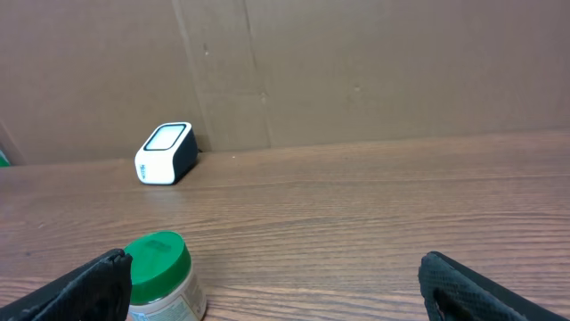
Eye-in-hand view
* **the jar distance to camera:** 24 cm
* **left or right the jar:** left
